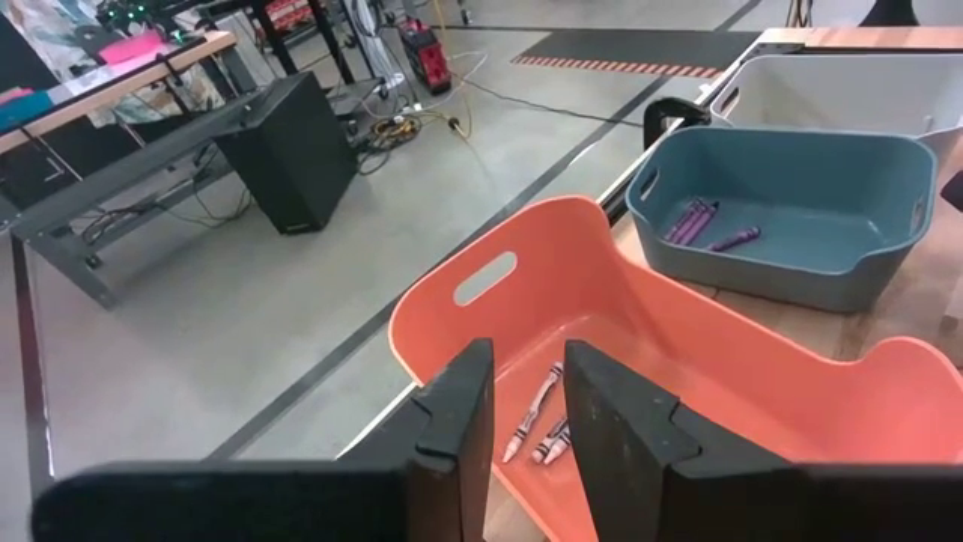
1. How far should the hand move laterally to line up with the orange bin @ [870, 411]?
a. 0.19 m to the right
b. 0.19 m to the left
a. 0.19 m to the right
2. What forward distance along the gripper's axis separates the fingertips from the teal bin @ [834, 188]?
a. 0.33 m
b. 0.53 m
a. 0.33 m
3. From the wrist camera view, how far is the purple crayon @ [754, 232] from the fingertips?
a. 0.26 m
b. 0.16 m
c. 0.41 m
c. 0.41 m
4. Quick one: depth of the orange bin @ [870, 411]?
a. 0.09 m
b. 0.15 m
c. 0.25 m
d. 0.42 m
c. 0.25 m
5. Does the teal bin @ [834, 188] appear on the left or right relative to the tool tip?
a. right
b. left
a. right
